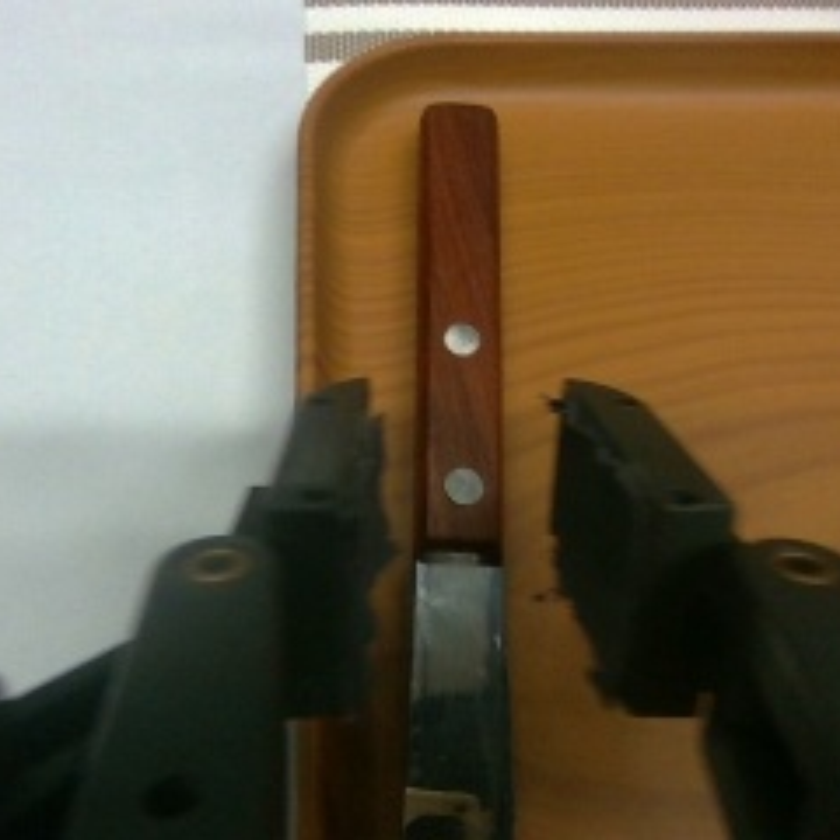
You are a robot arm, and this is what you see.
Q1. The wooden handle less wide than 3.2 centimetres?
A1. yes

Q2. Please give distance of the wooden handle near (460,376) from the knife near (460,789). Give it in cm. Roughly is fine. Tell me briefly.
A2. Around 7 centimetres.

